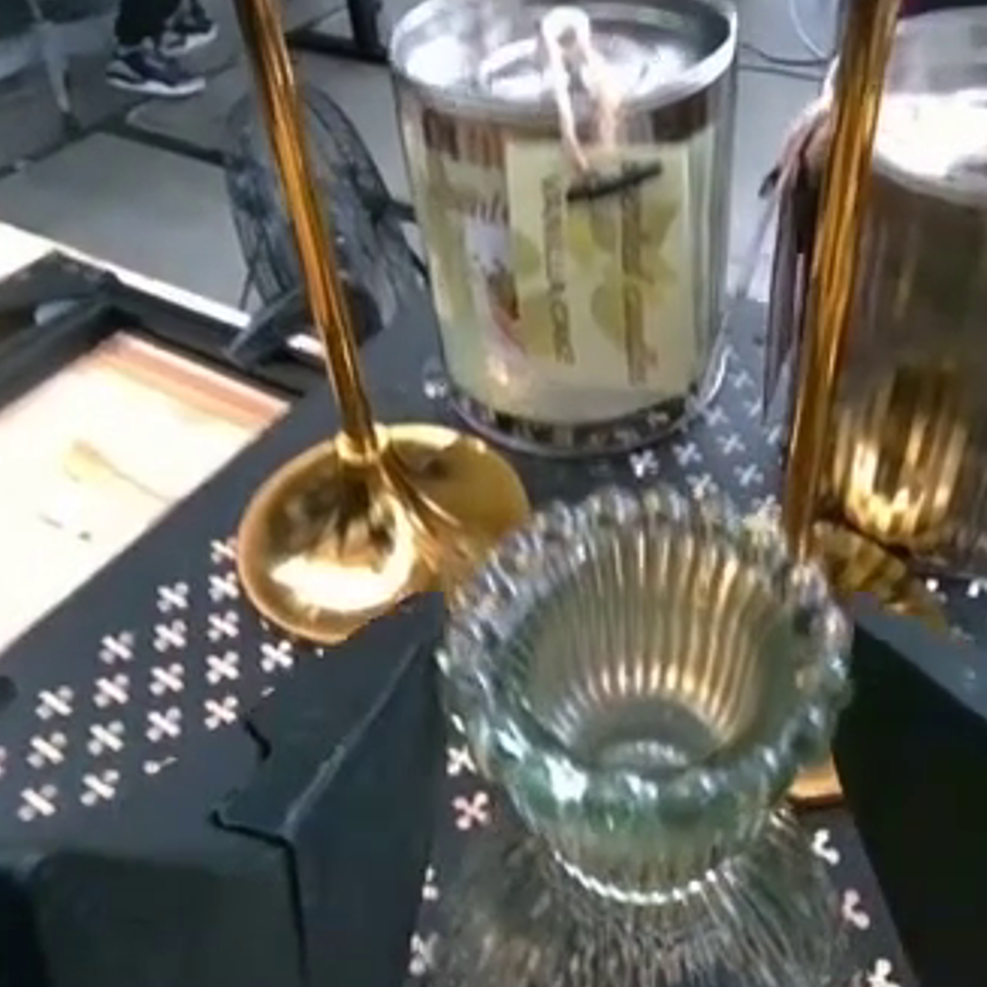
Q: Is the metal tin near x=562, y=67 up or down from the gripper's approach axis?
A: Up
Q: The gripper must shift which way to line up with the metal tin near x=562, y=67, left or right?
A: Left
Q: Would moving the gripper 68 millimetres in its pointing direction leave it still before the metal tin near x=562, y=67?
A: Yes
